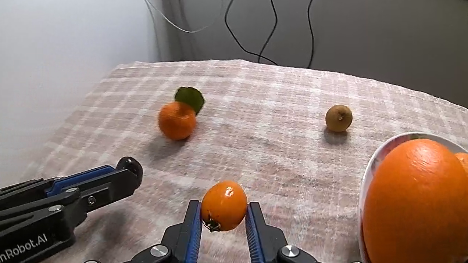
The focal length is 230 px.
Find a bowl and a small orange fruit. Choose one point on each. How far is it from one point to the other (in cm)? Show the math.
Bowl: pixel (367, 176), depth ≈ 12.6 cm
Small orange fruit: pixel (224, 206), depth ≈ 11.0 cm
Gap across the image ≈ 9.5 cm
Depth gap = 12.6 - 11.0 = 1.6 cm
Total distance = √(gap across the image² + depth gap²) = √(9.5² + 1.6²) = 9.6 cm
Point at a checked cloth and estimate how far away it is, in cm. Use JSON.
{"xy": [275, 158], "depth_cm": 19.1}
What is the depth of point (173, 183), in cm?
18.8
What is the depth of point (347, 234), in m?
0.135
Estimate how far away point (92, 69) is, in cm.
35.8
